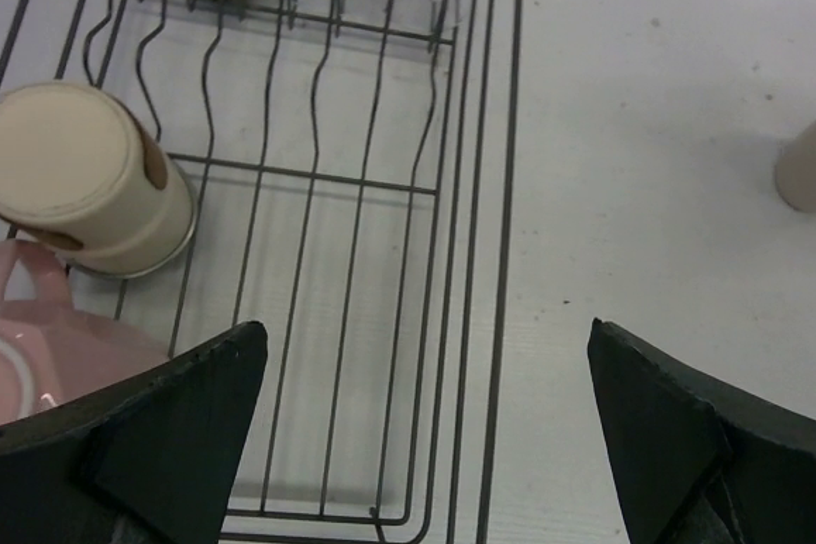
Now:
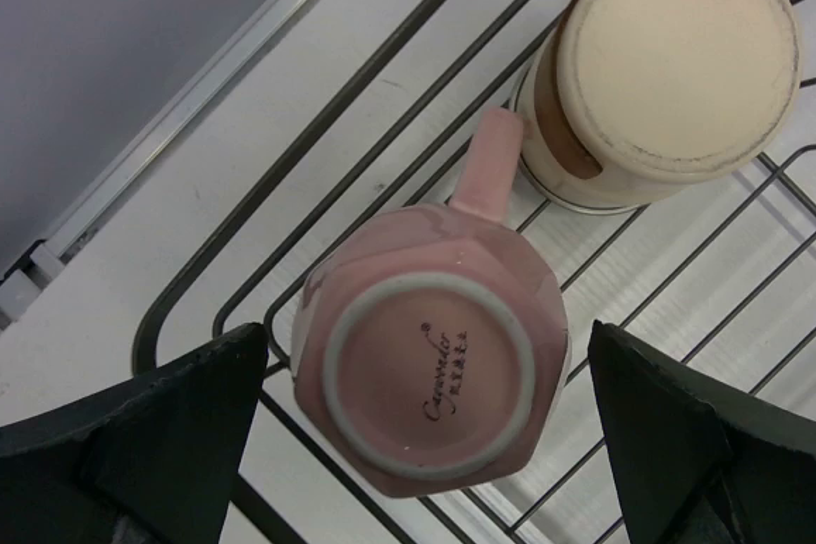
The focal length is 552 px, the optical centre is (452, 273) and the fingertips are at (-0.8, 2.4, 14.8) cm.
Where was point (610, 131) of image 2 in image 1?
[30, 209]
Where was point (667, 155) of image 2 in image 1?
[75, 200]
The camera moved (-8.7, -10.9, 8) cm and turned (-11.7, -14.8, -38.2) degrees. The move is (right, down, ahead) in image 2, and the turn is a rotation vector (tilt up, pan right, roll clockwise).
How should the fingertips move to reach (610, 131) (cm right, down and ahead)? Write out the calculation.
Same point in image 1: (30, 209)
Lens distortion: small
With the camera's turn undone = (30, 209) rotated by (11.7, 14.8, 38.2) degrees = (341, -83)
Parallax in x = 341 - 610 = -269 px
Pixels from centre = 341 - 452 = -111 px
Depth = (focal length * move right - pixels from centre * move ahead) / parallax = (552 * (-8.7) - (-111) * 8) / (-269) = (-4802.4 - (-888)) / (-269) = -3914.4 / (-269) = 14.6 cm
Right of the camera = (x - centre x) * depth / focal length = (610 - 452) * 14.6 / 552 = 4.2 cm
Down from the camera = (y - centre y) * depth / focal length = (131 - 273) * 14.6 / 552 = -3.8 cm
Offset = (right, down, depth) - fingertips = (4.2, -3.8, 14.6) - (-0.8, 2.4, 14.8) = (5.0, -6.2, -0.2) cm
Between the fingers? no
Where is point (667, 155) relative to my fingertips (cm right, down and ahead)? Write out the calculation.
Same point in image 1: (75, 200)
Lens distortion: small
With the camera's turn undone = (75, 200) rotated by (11.7, 14.8, 38.2) degrees = (377, -69)
Parallax in x = 377 - 667 = -290 px
Pixels from centre = 377 - 452 = -75 px
Depth = (focal length * move right - pixels from centre * move ahead) / parallax = (552 * (-8.7) - (-75) * 8) / (-290) = (-4802.4 - (-600)) / (-290) = -4202.4 / (-290) = 14.5 cm
Right of the camera = (x - centre x) * depth / focal length = (667 - 452) * 14.5 / 552 = 5.6 cm
Down from the camera = (y - centre y) * depth / focal length = (155 - 273) * 14.5 / 552 = -3.1 cm
Offset = (right, down, depth) - fingertips = (5.6, -3.1, 14.5) - (-0.8, 2.4, 14.8) = (6.4, -5.5, -0.3) cm
Between the fingers? no
